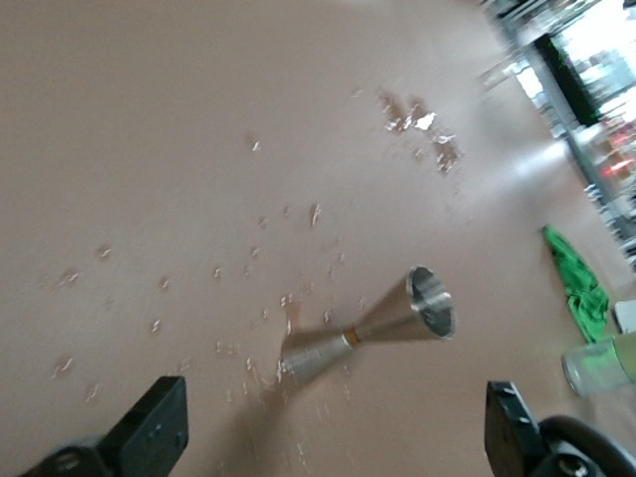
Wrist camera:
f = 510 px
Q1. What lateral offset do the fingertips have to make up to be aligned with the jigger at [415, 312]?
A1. 3.8 cm to the right

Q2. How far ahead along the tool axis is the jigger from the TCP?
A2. 13.8 cm

